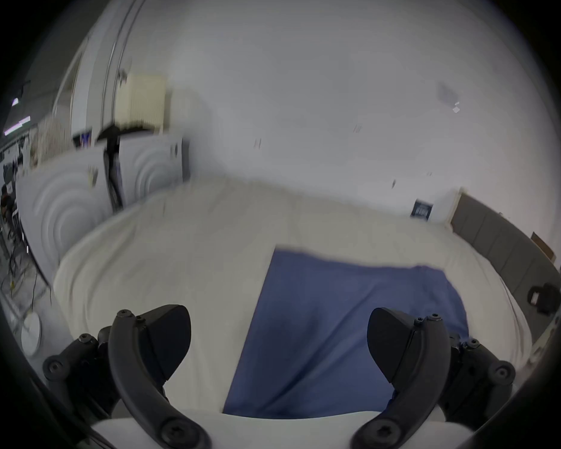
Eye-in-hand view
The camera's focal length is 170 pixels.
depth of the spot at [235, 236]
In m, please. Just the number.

0.54

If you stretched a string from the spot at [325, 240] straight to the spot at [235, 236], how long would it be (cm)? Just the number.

30

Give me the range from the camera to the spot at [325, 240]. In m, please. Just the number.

0.58

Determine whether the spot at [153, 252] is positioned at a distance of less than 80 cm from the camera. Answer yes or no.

Yes.

